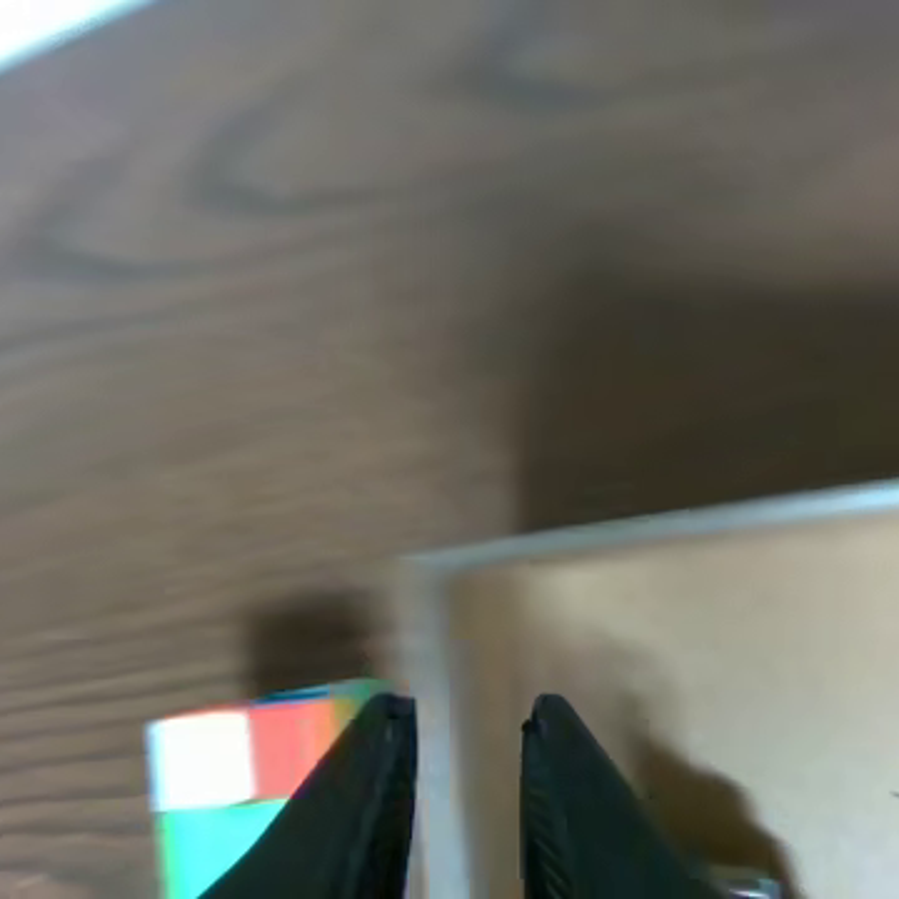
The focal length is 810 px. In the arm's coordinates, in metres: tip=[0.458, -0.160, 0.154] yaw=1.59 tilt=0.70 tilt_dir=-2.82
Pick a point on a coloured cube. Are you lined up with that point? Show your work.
Coloured cube: at (250, 765)
Where the gripper would land, going straight down: (577, 666)
Gap right in the image ≈ -0.084 m
Gap up in the image ≈ -0.025 m
Image right, in the arm's axes = (cos(yaw), sin(yaw)) = (cos(1.59), sin(1.59)) = (-0.019, 1.000)
Image up, in the arm's axes = (-sin(yaw), cos(yaw)) = (-1.000, -0.019)
Move = gap right · image right + gap up · image up = -0.084 · (-0.019, 1.000) + (-0.025) · (-1.000, -0.019) = (0.027, -0.084) m
Target = tip + move = (0.458, -0.160) + (0.027, -0.084) = (0.485, -0.244) m
Distance to move = √(0.027² + (-0.084)²) = 0.088 m
Lined up (within 0.02 m)? 0.088 ≥ 0.02, so no
